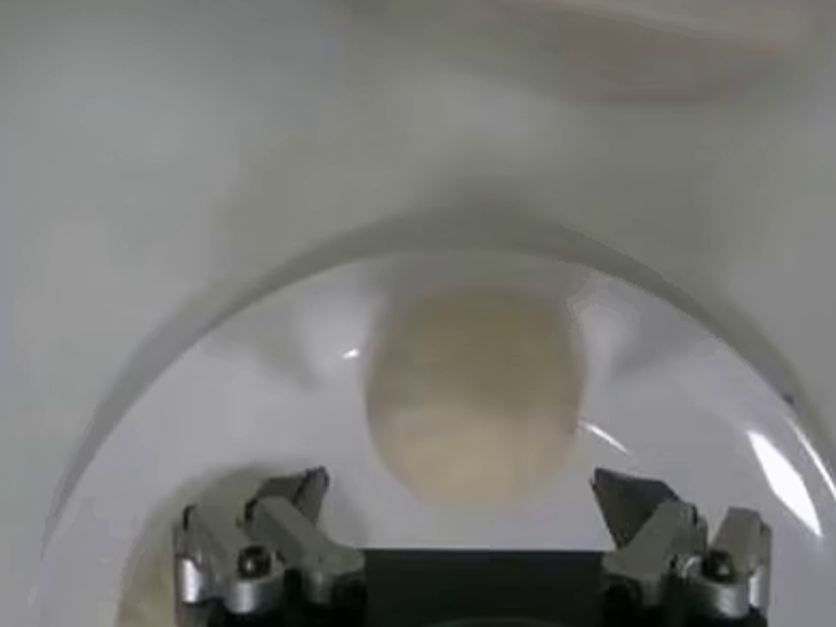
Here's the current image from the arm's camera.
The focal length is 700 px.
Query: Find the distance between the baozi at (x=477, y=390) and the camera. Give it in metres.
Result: It's about 0.251 m away.
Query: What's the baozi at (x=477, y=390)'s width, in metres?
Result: Just about 0.081 m.
